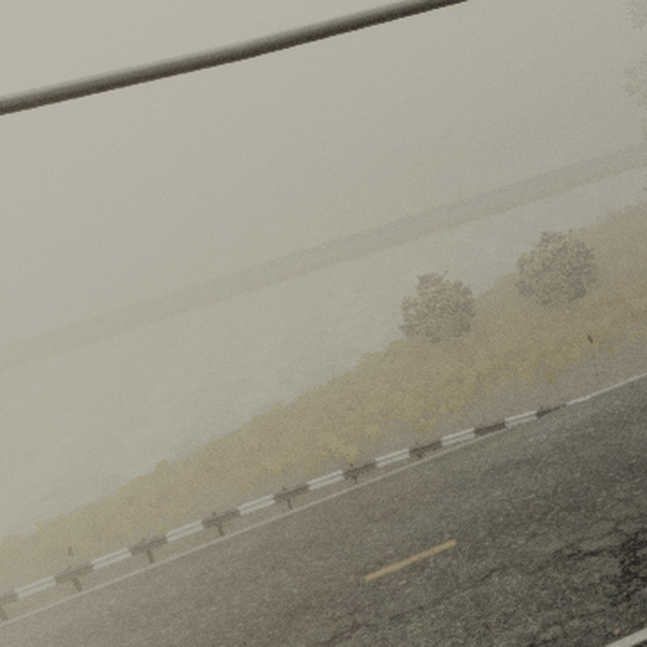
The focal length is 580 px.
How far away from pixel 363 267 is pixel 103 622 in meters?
29.8

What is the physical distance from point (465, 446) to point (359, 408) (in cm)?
525

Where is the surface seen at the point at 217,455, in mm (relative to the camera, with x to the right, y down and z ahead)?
(-3687, 4586, 21786)

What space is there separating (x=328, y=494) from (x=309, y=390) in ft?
22.0

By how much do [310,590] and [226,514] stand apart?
3.74 meters

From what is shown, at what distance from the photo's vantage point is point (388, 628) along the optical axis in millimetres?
12497

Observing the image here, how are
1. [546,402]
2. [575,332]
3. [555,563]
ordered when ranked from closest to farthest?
1. [555,563]
2. [546,402]
3. [575,332]

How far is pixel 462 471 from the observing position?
16216 millimetres

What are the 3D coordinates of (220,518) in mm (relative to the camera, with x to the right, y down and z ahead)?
(-2739, 5280, 17015)

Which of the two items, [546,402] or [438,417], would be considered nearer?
[546,402]

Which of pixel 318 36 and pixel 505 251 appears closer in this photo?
pixel 318 36

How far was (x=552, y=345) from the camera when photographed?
21104 millimetres

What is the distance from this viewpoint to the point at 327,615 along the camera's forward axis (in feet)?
43.7

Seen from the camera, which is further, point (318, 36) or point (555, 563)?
point (555, 563)

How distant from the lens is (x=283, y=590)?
14.5m

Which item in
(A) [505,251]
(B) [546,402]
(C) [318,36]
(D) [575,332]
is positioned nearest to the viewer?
(C) [318,36]

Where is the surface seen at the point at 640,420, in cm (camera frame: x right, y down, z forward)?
(873, 262, 1548)

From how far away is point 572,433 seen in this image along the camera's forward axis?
16028 millimetres

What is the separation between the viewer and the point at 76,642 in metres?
15.4
